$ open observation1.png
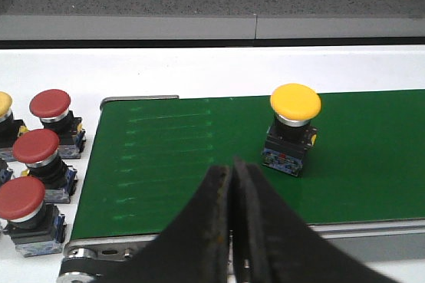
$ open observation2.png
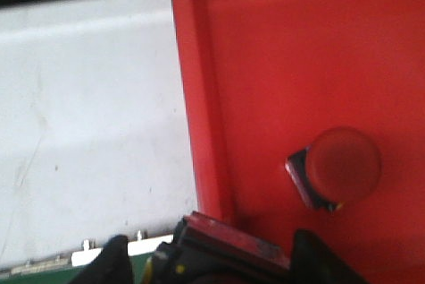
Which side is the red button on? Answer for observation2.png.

right

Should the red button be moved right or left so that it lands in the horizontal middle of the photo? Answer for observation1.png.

right

